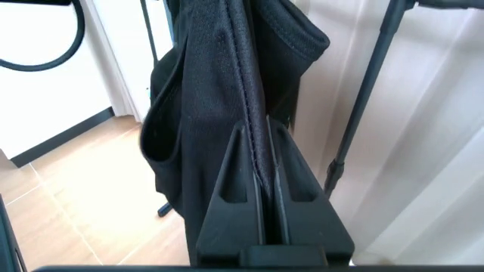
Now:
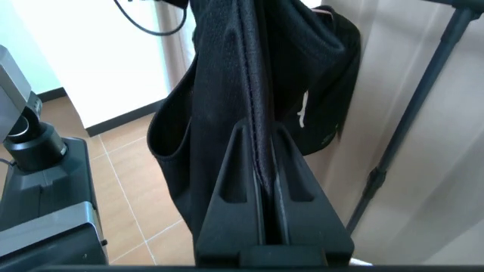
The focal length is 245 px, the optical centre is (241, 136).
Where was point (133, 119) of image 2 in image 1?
[70, 139]
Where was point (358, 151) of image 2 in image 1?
[313, 140]
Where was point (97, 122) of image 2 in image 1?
[24, 150]
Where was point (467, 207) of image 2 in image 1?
[413, 178]
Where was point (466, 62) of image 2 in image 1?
[398, 46]
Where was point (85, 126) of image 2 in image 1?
[8, 157]
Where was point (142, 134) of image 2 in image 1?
[84, 154]
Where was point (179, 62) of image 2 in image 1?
[113, 68]
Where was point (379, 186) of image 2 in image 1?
[339, 177]
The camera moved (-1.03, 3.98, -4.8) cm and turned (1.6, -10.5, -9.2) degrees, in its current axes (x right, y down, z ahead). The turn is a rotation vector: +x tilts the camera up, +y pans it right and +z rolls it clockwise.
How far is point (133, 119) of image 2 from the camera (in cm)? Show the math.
In image 1: (70, 139)
Lens distortion: small
With the camera's turn undone = (70, 139) rotated by (-1.6, 10.5, 9.2) degrees = (131, 124)
Shift in y = 124 − 119 = 5 px, too small to triangulate
Estimated depth ≈ 204.0 cm
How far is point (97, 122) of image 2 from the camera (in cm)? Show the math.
In image 1: (24, 150)
Lens distortion: too large to triangulate
Estimated depth ≈ 190.5 cm
